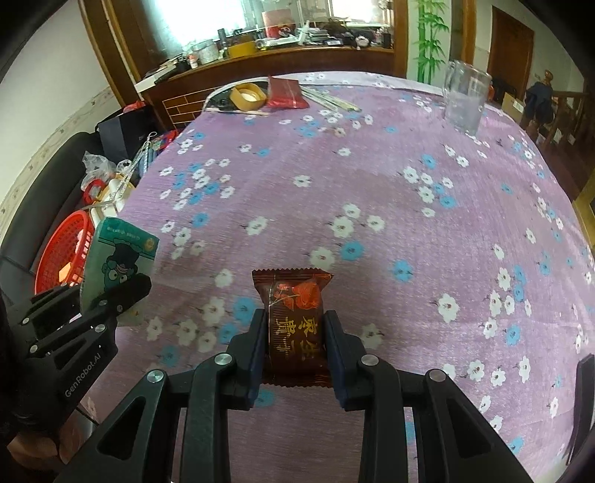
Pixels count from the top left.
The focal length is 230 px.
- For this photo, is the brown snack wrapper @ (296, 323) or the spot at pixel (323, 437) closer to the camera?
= brown snack wrapper @ (296, 323)
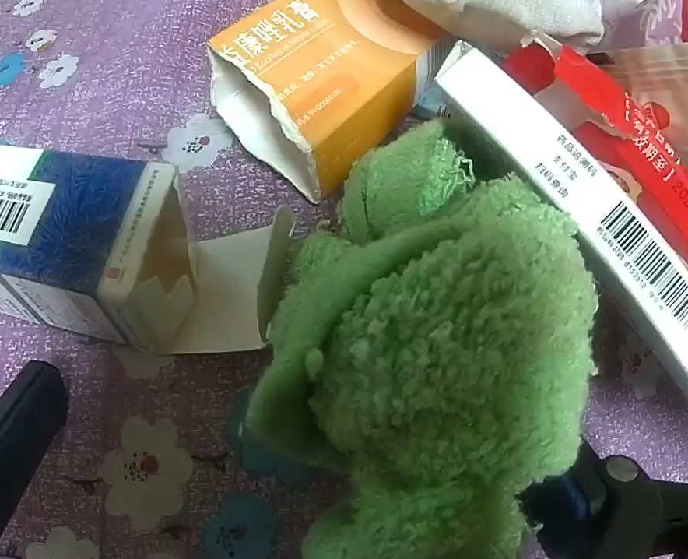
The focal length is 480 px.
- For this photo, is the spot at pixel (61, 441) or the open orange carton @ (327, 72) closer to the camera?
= spot at pixel (61, 441)
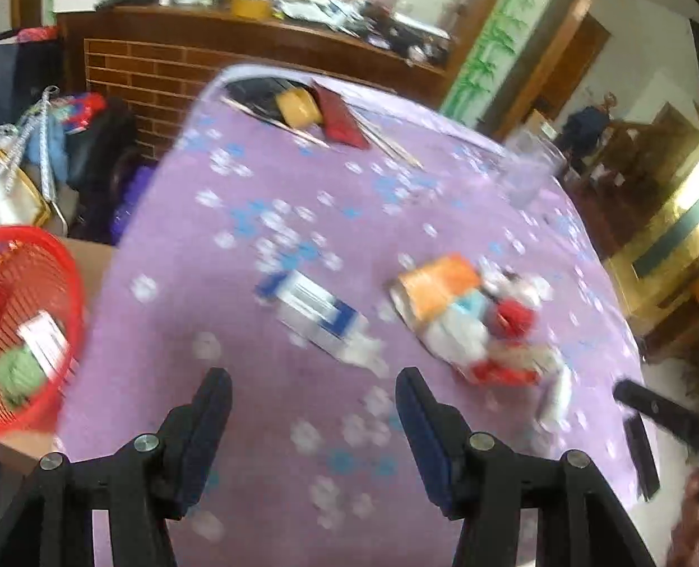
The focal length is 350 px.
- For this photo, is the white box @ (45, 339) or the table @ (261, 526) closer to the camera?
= table
